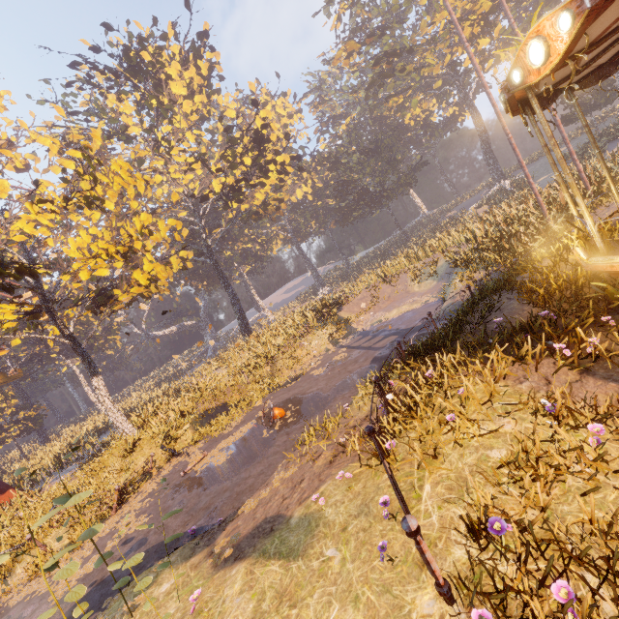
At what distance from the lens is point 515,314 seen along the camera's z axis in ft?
25.7

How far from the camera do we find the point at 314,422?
903 cm

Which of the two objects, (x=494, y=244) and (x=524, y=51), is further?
(x=494, y=244)

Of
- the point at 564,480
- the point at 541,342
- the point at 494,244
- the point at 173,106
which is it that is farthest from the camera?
the point at 173,106

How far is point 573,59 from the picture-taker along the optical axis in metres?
5.19

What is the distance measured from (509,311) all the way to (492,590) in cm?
679

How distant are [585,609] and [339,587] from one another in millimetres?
2442

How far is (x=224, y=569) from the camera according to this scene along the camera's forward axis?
532 centimetres

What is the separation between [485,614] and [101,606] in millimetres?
7886

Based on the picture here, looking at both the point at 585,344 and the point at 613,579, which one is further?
the point at 585,344

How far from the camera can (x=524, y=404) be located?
4285 millimetres

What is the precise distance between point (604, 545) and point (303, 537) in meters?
3.65

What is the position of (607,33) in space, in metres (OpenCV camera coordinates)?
(4.75, -4.40, 4.93)

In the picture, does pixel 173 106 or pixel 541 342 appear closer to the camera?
pixel 541 342

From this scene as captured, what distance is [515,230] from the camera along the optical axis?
1478 cm

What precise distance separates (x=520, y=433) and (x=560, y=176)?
20.4 ft

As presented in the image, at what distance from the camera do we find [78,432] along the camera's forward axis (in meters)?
35.5

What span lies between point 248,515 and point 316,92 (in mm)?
75562

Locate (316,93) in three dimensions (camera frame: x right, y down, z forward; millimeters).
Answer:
(1471, -43849, 62781)

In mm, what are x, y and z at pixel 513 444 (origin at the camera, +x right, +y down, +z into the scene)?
(2472, 1638, 3758)

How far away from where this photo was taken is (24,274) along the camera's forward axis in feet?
33.8

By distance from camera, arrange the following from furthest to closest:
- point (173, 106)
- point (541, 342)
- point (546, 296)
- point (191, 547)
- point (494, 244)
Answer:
1. point (173, 106)
2. point (494, 244)
3. point (546, 296)
4. point (191, 547)
5. point (541, 342)

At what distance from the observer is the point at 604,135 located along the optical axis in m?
29.0
